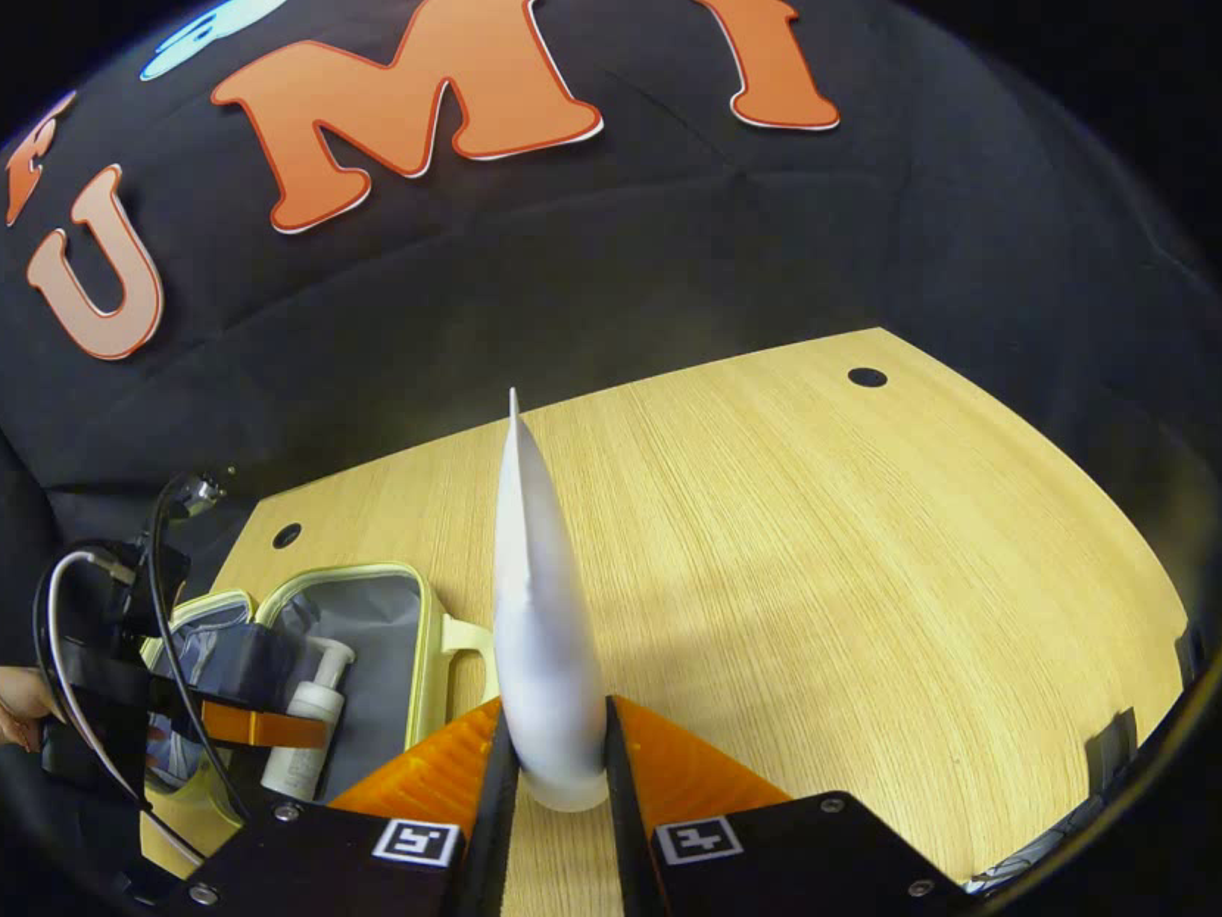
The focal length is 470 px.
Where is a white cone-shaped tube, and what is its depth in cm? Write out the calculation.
Location: (542, 624)
Edges: (495, 610), (582, 594)
Apparent size = sqrt((582 - 495)**2 + (610 - 594)**2) = 88 px
True size ~ 2.0 cm
Distance from the camera = focal length * true size / apparent size = 470 * 2.0 / 88 = 10.7 cm
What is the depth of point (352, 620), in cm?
43.6
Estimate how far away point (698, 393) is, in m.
0.579
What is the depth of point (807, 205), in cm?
40.6
